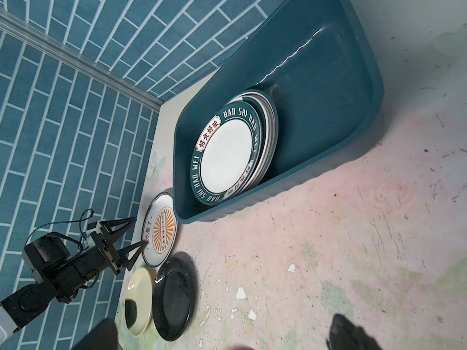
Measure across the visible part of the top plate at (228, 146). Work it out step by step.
Physical size ≈ 17.7 cm
Edges: (204, 202), (248, 104)
Size in the image = √((248 - 204)² + (202 - 104)²) = 107 px
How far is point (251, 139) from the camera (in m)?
0.39
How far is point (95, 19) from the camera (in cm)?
53.4
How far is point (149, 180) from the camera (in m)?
0.73
